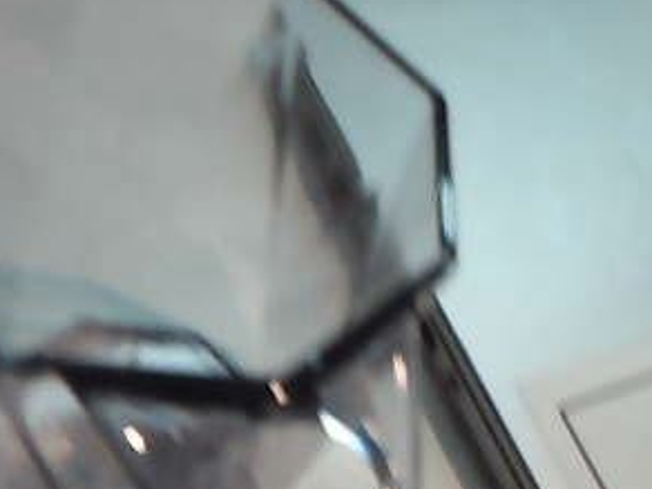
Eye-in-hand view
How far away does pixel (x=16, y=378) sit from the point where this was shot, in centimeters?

11.3 centimeters

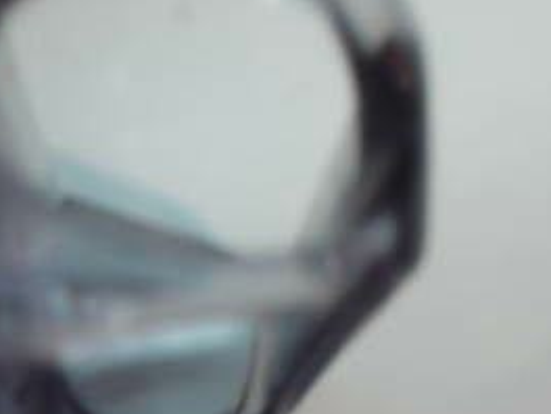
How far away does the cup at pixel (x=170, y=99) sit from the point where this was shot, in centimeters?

15.6 centimeters

